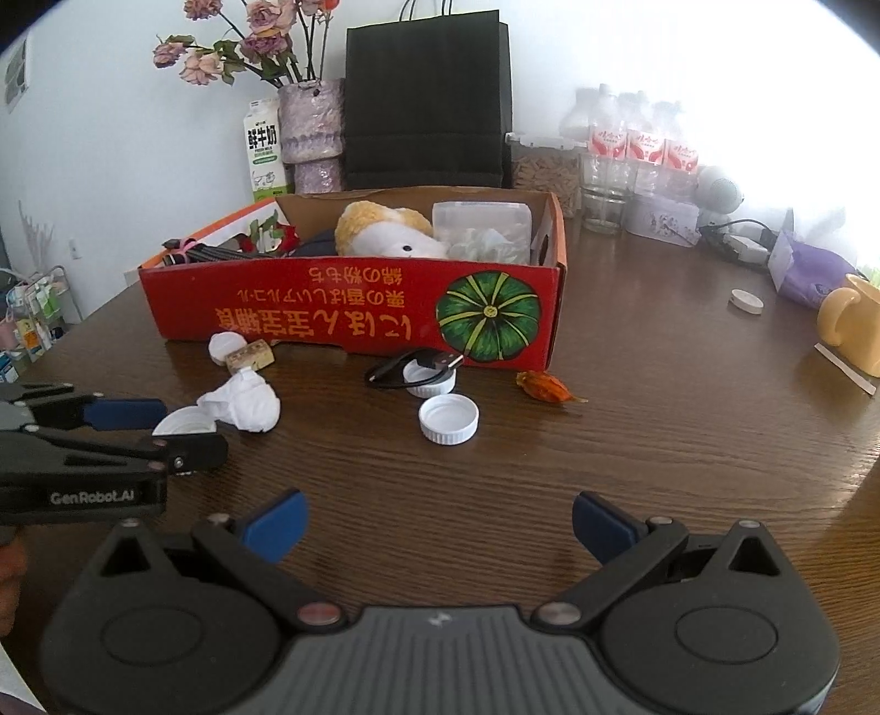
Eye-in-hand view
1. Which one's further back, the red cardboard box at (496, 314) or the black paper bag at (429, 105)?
the black paper bag
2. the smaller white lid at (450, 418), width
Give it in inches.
1.2 inches
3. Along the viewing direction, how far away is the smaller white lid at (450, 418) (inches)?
8.3 inches
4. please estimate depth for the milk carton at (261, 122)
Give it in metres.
0.576 metres
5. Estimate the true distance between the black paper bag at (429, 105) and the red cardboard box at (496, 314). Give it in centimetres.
47.6 centimetres
